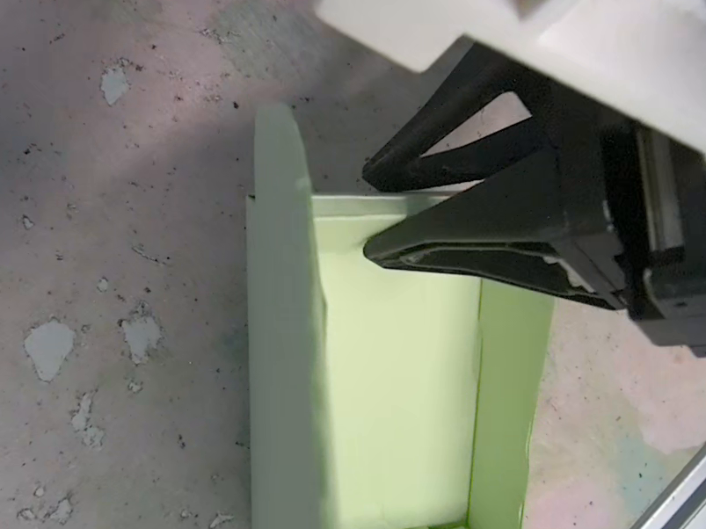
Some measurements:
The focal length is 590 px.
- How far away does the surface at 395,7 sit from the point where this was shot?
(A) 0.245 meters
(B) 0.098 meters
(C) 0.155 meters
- (B)
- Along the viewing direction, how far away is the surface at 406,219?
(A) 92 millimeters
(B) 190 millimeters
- (B)
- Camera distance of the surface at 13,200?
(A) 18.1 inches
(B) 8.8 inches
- (B)
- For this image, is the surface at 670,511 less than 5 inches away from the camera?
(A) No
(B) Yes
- (A)
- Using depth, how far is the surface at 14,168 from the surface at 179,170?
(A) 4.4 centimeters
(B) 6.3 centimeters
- (B)
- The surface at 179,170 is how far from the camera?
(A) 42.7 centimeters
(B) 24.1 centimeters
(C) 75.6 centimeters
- (B)
